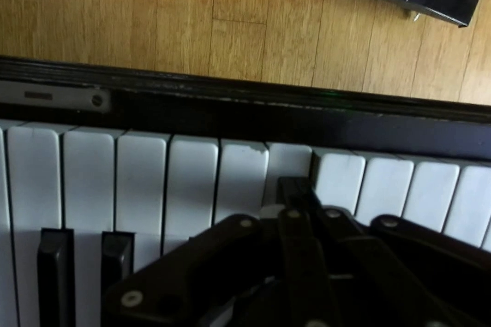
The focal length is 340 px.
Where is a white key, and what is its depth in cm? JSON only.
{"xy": [244, 154], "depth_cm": 15.5}
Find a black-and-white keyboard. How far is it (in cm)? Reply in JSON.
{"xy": [29, 177], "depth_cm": 15.2}
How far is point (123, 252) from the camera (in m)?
0.16
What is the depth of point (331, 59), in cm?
86.5
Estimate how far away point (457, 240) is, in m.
0.11
